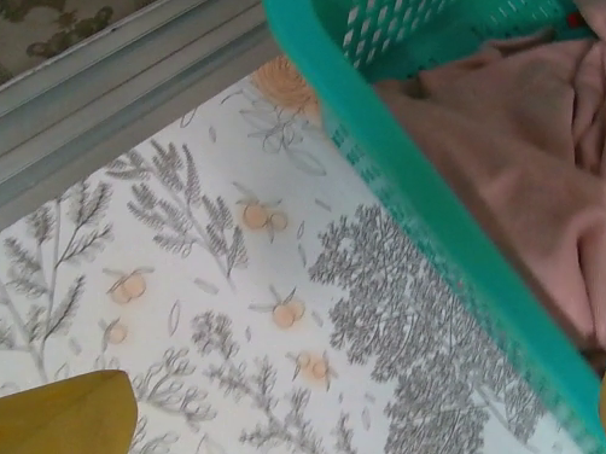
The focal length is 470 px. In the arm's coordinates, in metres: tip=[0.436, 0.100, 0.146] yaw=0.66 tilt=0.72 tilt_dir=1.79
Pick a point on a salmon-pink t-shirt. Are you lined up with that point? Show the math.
Salmon-pink t-shirt: at (571, 167)
Where the gripper would land if lowered vertically: (265, 341)
Error right in the image ≈ 0.097 m
Error up in the image ≈ 0.065 m
Image right, in the arm's axes = (cos(yaw), sin(yaw)) = (cos(0.66), sin(0.66)) = (0.790, 0.613)
Image up, in the arm's axes = (-sin(yaw), cos(yaw)) = (-0.613, 0.790)
Move = error right · image right + error up · image up = 0.097 · (0.790, 0.613) + 0.065 · (-0.613, 0.790) = (0.037, 0.111) m
New position = tip + move = (0.436, 0.100) + (0.037, 0.111) = (0.473, 0.211) m
Distance to move = √(0.037² + 0.111²) = 0.117 m
Lined up (within 0.02 m)? 0.117 ≥ 0.02, so no
